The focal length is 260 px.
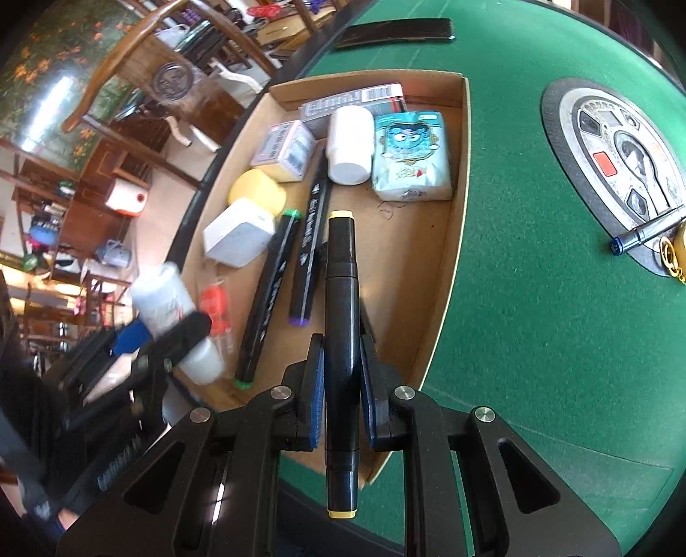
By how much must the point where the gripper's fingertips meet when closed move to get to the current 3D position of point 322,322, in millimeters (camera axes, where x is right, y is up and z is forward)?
(-13, 8, 51)

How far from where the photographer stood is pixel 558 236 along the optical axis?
5.25 inches

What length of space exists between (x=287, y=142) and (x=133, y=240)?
2.447 m

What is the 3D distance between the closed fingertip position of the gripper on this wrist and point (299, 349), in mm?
63

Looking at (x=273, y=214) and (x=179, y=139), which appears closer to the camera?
(x=273, y=214)

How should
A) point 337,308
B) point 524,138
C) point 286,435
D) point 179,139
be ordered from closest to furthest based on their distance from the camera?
point 286,435, point 337,308, point 524,138, point 179,139

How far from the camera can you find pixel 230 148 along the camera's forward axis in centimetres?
26.9

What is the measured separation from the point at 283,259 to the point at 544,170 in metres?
0.213

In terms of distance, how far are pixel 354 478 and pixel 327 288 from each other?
8.3 cm

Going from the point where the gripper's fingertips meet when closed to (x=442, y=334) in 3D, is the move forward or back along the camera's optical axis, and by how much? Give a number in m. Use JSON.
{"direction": "forward", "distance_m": 0.025}

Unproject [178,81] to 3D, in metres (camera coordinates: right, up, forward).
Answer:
(-0.359, 0.445, 0.379)

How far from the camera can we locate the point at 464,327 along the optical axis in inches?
5.89

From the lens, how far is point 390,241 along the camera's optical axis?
0.174 metres

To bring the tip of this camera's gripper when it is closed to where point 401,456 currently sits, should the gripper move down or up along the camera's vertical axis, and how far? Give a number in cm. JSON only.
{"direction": "down", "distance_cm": 8.1}

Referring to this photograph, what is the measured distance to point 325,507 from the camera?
0.499ft

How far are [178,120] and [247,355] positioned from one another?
237.9 centimetres

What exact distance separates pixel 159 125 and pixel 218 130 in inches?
91.38

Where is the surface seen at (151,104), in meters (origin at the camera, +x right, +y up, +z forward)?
(-0.936, 0.876, 0.841)

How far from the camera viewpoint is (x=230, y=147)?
269mm

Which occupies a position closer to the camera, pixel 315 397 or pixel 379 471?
pixel 315 397

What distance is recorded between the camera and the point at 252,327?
186 mm

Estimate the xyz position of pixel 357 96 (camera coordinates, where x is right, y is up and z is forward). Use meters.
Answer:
(0.015, 0.152, 0.180)

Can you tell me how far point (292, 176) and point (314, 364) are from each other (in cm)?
16.4

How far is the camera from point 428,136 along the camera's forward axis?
15.8cm

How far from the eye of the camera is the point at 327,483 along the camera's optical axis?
87 mm

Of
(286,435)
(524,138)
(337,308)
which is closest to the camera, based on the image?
(286,435)

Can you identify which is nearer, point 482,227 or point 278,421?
point 278,421
